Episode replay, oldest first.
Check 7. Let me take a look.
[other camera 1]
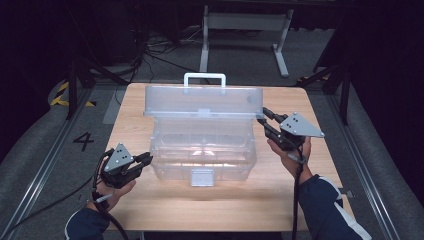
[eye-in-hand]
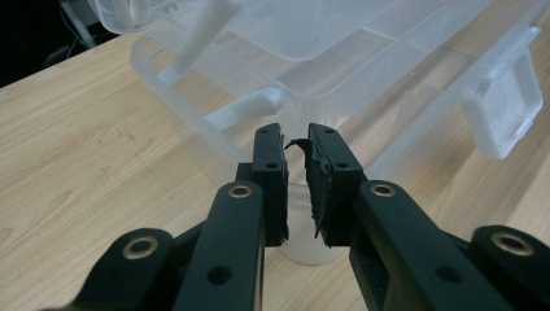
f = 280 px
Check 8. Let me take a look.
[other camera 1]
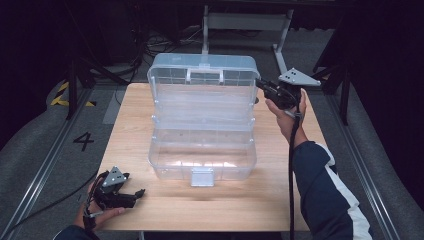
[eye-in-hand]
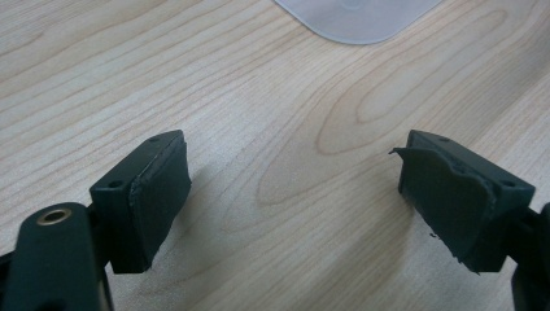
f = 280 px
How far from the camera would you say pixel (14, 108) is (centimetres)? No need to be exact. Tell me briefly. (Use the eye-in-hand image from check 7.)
The camera sees pixel (14, 108) at a depth of 34 cm.
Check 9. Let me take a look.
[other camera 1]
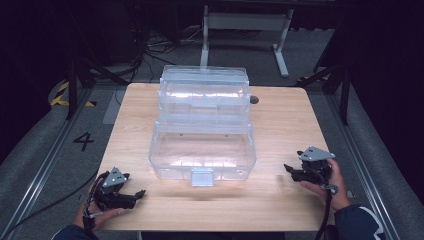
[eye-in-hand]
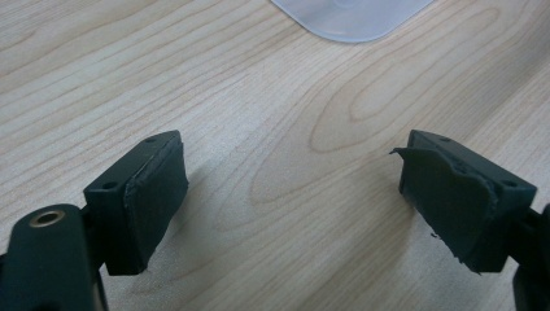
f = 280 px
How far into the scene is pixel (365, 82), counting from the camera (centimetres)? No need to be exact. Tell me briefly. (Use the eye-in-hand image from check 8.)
The range from the camera to pixel (365, 82) is 12 cm.
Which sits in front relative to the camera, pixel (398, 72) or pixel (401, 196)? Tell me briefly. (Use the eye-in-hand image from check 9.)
From the camera's viewpoint, the closer of pixel (398, 72) and pixel (401, 196) is pixel (401, 196).
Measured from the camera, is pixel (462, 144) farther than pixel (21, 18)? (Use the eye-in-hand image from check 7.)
nope
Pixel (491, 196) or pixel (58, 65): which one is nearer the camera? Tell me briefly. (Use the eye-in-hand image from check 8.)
Comparing pixel (491, 196) with pixel (58, 65), the nearer to the camera is pixel (491, 196).
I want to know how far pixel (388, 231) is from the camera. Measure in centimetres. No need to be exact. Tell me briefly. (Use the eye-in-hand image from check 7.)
Looking through the camera, pixel (388, 231) is about 6 cm away.
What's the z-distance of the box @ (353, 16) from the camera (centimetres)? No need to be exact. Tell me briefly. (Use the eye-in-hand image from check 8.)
Seen from the camera, the box @ (353, 16) lies at a depth of 14 cm.
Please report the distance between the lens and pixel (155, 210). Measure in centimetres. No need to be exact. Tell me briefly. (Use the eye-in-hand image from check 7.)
Pixel (155, 210) sits 23 cm from the camera.
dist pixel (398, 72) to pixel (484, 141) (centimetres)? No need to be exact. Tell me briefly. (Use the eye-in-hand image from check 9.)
A straight line from pixel (398, 72) to pixel (484, 141) would be 5 cm long.
